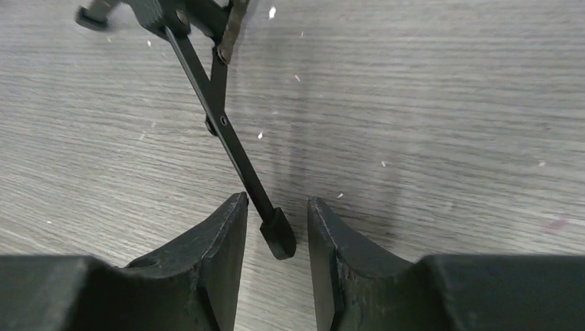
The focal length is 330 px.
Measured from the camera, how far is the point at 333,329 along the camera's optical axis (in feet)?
0.236

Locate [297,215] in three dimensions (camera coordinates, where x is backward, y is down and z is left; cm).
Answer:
(-15.5, 2.3, -0.2)

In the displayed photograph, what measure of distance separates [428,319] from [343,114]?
122mm

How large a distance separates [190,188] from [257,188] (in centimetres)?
5.4

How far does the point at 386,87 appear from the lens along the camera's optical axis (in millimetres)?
143

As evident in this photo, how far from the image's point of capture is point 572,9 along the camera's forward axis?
0.121 meters

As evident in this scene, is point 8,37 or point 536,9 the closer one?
point 536,9

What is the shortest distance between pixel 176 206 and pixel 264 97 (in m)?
0.077

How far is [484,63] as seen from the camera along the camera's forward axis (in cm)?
13.0

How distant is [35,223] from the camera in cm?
22.3

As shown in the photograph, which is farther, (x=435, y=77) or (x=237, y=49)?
(x=237, y=49)

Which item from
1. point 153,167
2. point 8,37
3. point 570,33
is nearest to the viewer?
point 570,33

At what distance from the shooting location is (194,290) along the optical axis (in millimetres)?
63

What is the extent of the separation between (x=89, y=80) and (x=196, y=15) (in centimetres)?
11.8

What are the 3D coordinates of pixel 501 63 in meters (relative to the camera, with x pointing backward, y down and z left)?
(-0.128, -0.039, -0.079)

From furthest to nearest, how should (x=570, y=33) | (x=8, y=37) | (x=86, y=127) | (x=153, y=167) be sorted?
(x=8, y=37), (x=86, y=127), (x=153, y=167), (x=570, y=33)

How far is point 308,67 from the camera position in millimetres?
156

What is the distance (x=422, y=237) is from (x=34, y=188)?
25.1 cm

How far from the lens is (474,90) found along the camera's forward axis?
0.131 meters

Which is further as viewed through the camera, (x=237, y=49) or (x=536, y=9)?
(x=237, y=49)

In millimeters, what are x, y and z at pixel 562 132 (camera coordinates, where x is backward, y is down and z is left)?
(-121, -12, -96)

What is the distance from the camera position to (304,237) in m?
0.154

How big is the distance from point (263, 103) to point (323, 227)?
0.081 m
